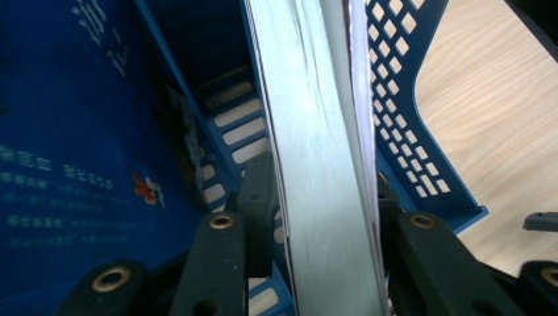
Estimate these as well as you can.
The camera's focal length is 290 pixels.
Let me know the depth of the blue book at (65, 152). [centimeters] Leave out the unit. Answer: 10.3
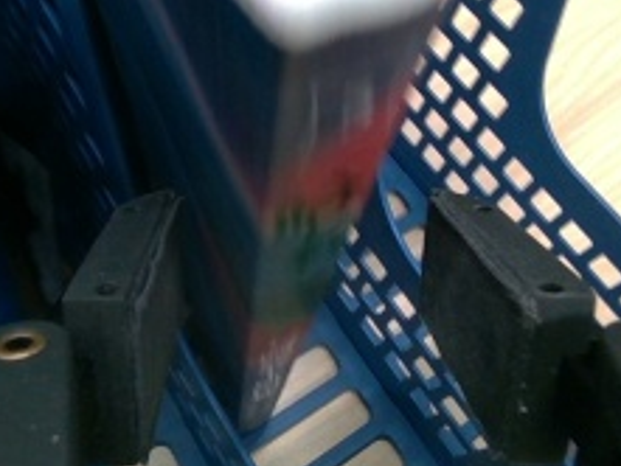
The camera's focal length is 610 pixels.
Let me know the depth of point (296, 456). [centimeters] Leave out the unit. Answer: 26.2
